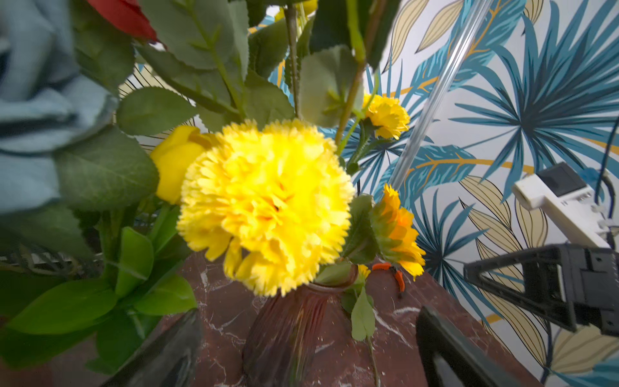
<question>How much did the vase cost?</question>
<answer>The photo does not show what the vase cost.</answer>
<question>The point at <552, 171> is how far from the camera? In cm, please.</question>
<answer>23</answer>
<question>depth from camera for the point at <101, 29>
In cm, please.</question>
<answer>11</answer>
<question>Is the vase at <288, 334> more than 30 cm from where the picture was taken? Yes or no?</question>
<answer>no</answer>
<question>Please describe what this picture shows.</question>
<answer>A robot's gripper is positioned near a vase of flowers, including a large yellow bloom, on a dark reddish marbled surface in front of wallpaper patterned with leaves.</answer>
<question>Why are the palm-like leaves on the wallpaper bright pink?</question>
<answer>They are blue-teal, not pink.</answer>
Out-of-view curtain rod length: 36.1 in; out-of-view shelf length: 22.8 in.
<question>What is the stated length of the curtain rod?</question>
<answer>The stated length of the curtain rod is 36.1 in.</answer>
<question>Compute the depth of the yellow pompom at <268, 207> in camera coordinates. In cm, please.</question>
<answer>8</answer>
